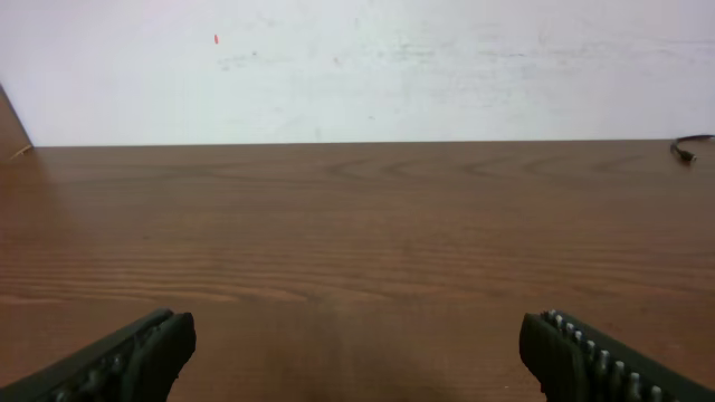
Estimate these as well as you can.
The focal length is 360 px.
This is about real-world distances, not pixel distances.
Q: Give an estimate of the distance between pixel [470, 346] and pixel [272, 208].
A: Just about 280 mm.
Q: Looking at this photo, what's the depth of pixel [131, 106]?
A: 586 mm, roughly.
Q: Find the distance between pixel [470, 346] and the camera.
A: Depth: 280 mm.
